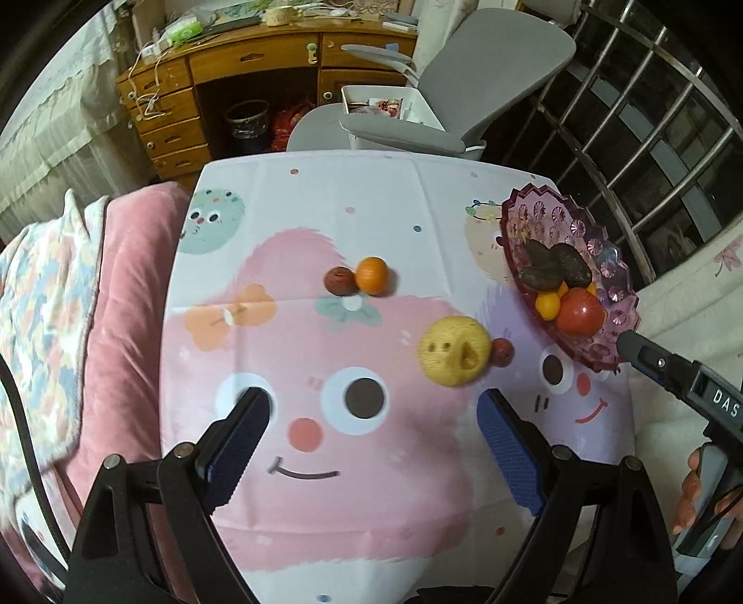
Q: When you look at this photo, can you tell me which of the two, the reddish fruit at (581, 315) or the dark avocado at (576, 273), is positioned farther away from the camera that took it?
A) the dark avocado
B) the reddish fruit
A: A) the dark avocado
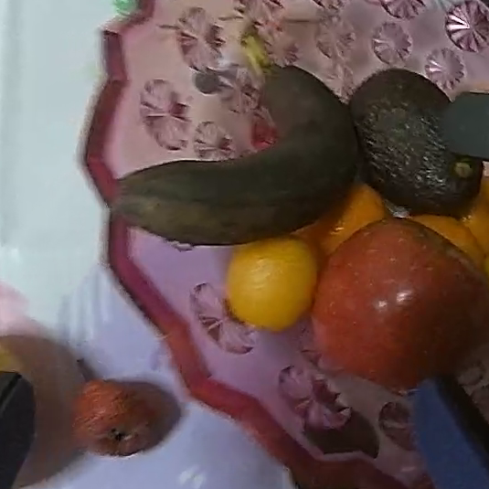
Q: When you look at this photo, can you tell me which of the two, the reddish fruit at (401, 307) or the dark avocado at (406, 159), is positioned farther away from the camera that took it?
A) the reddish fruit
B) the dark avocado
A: B) the dark avocado
